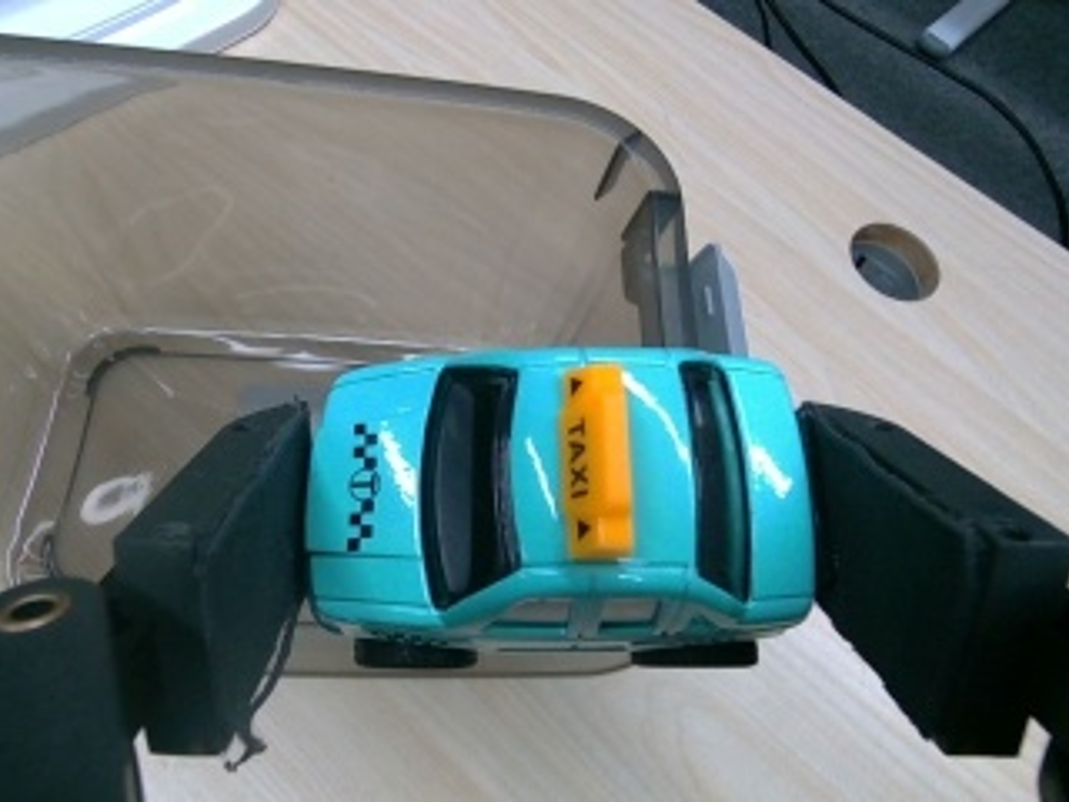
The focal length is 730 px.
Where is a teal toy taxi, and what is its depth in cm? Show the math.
Pixel: (562, 492)
Edges: (308, 510), (809, 504)
Apparent span = sqrt((809 - 308)^2 + (510 - 504)^2) = 501 px
Physical span: about 5.9 cm
Depth = focal length * physical span / apparent span = 730 * 5.9 / 501 = 8.6 cm
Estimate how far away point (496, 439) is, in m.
0.08
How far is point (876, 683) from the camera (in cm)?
28.8
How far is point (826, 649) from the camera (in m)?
0.29
